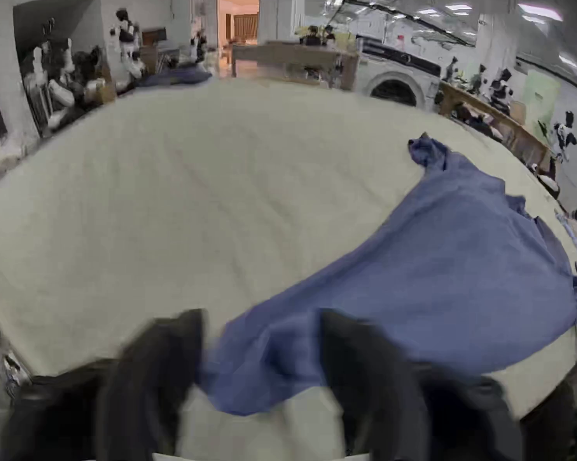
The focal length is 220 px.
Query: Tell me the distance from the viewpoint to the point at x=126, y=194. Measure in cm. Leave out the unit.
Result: 31
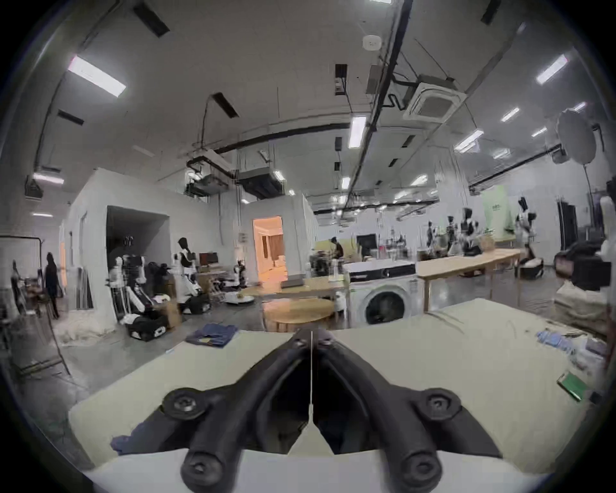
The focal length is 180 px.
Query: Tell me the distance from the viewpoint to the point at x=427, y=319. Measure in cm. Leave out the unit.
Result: 88
